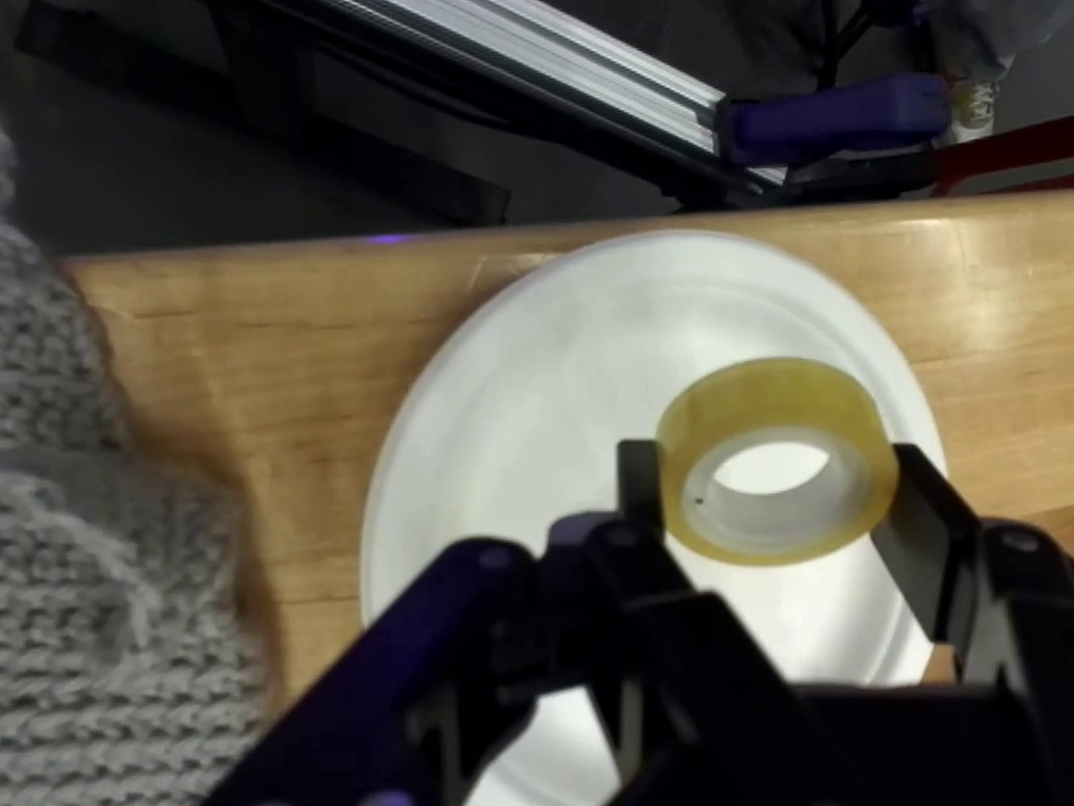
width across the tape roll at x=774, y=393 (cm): 4.4
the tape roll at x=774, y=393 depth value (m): 0.149
